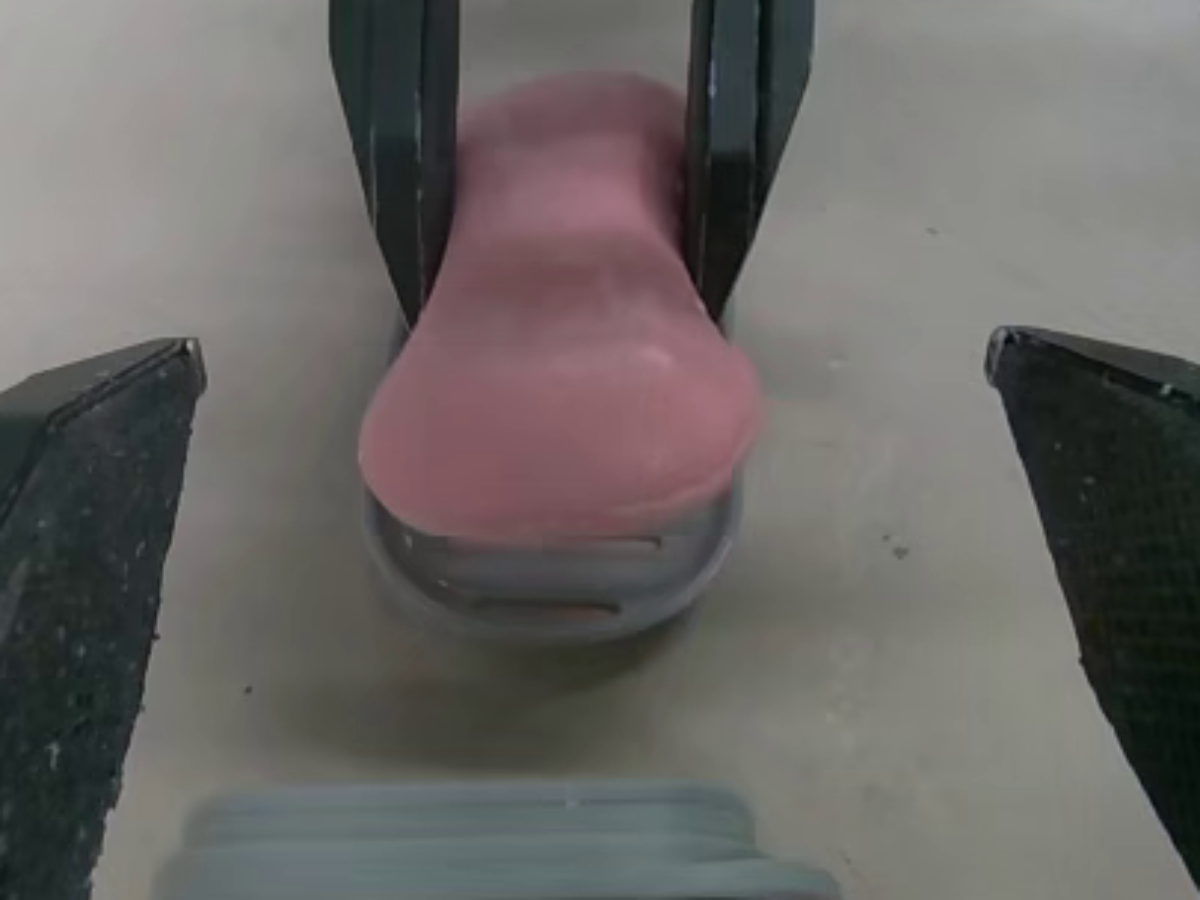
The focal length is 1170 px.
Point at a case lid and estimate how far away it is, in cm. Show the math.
Position in the image: (484, 851)
Endpoints: (182, 850), (763, 852)
Apparent span = √((763 − 182)² + (852 − 850)²) = 581 px
True span ≈ 5.8 cm
Depth = focal length × true span ÷ apparent span = 1170 × 5.8 ÷ 581 = 11.7 cm
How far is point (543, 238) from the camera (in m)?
0.150
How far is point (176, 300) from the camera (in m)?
0.204
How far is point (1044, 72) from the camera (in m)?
0.231
